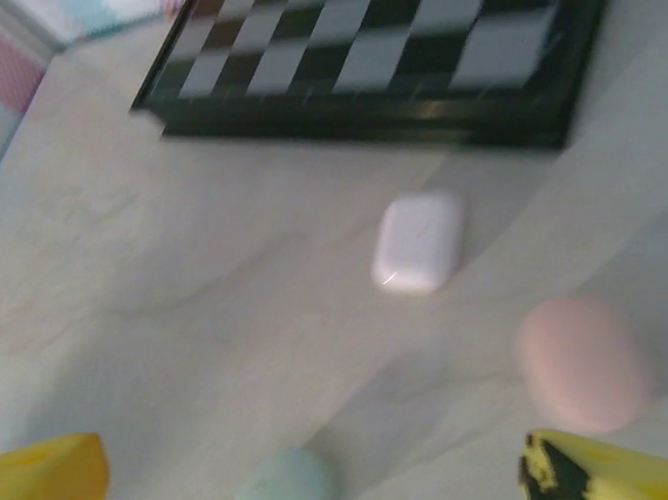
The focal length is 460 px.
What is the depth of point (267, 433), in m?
0.282
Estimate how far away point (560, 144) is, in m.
0.254
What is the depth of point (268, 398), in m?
0.290
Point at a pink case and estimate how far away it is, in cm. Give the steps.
Pixel: (584, 363)
Endpoints: (550, 300), (615, 430)
Span in the image = sqrt((615 - 550)^2 + (430 - 300)^2) = 145 px
True span: about 5.9 cm
Distance from the camera = focal length * true span / span in the image = 460 * 5.9 / 145 = 18.7 cm
